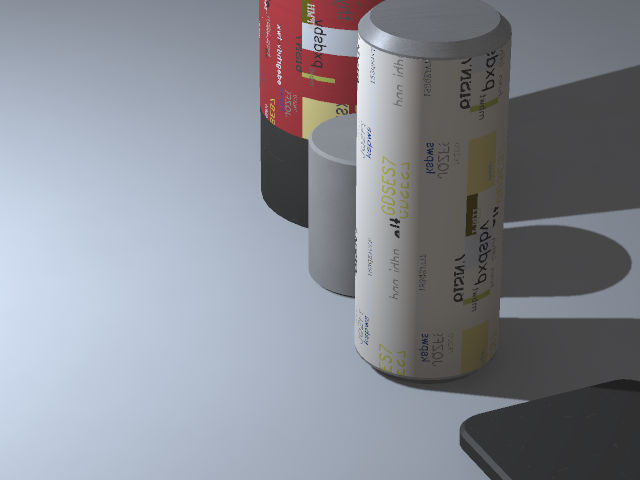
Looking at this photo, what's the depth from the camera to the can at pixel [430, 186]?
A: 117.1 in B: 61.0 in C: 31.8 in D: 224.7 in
C
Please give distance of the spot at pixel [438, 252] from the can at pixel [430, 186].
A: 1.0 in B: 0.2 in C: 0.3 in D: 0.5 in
A
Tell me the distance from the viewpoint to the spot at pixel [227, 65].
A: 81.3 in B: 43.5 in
B
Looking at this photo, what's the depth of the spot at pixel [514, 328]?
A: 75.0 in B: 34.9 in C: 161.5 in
B
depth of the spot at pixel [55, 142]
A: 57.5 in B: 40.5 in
B
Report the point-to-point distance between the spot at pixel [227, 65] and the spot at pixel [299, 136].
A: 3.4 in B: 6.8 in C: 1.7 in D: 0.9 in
B
